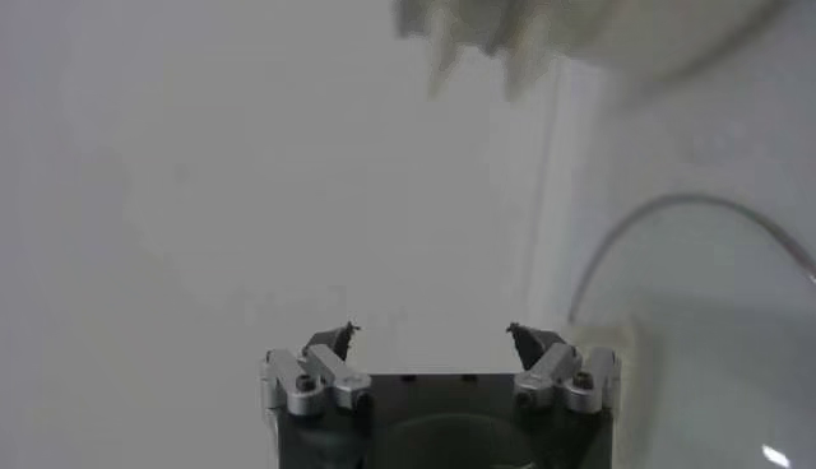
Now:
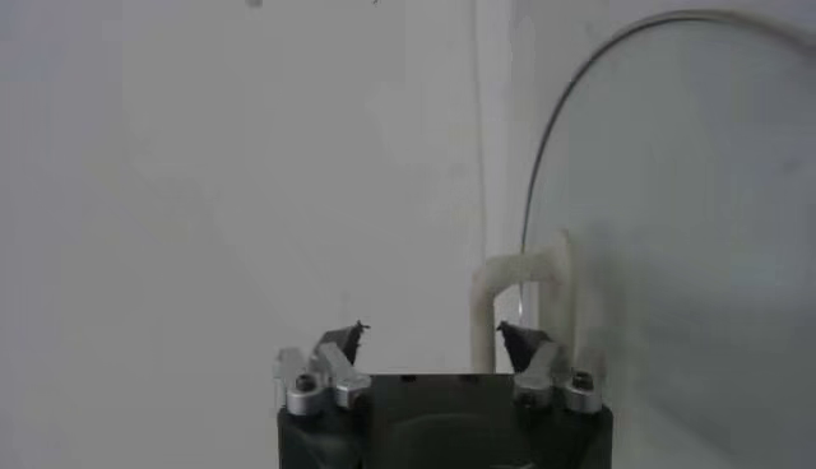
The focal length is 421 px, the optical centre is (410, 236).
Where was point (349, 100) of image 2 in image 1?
[428, 135]
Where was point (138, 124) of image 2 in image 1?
[246, 124]
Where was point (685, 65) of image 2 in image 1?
[726, 228]
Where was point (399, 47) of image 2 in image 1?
[478, 100]
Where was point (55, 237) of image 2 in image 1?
[159, 207]
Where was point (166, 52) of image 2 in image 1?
[281, 67]
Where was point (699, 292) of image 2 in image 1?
[709, 368]
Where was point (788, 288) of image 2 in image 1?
[763, 379]
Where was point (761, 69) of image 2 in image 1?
[770, 255]
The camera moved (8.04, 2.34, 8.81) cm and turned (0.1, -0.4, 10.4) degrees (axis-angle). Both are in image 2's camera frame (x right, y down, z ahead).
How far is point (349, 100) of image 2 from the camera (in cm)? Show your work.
In image 1: (428, 135)
Lens distortion: small
Without the rotation = (428, 135) rotated by (-0.1, 0.4, -10.4) degrees = (412, 134)
Disparity in x = 412 - 349 = 63 px
Pixels from centre = 412 - 410 = 2 px
Depth = (focal length * move right - pixels from centre * move ahead) / disparity = (421 * 8.04 - 2 * 8.81) / 63 = (3384.84 - 17.62) / 63 = 3367.22 / 63 = 53.4 cm
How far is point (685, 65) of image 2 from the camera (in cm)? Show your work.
In image 1: (726, 228)
Lens distortion: small
Without the rotation = (726, 228) rotated by (-0.1, 0.4, -10.4) degrees = (724, 171)
Disparity in y = 171 - 65 = 106 px
Pixels from centre = 171 - 236 = -65 px
Depth = (focal length * move down - pixels from centre * move ahead) / disparity = (421 * 2.34 - (-65) * 8.81) / 106 = (985.14 - (-572.65)) / 106 = 1557.79 / 106 = 14.7 cm
